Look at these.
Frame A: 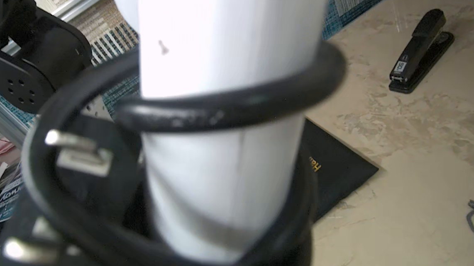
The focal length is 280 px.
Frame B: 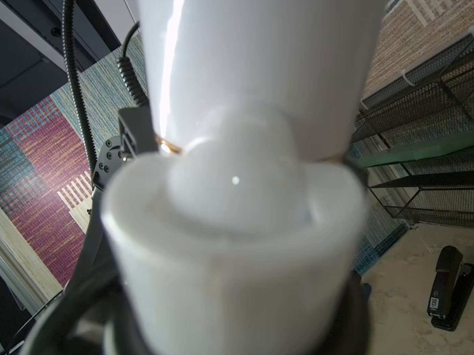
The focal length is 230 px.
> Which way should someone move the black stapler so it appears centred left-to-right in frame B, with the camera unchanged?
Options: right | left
left
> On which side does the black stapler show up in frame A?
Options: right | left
right
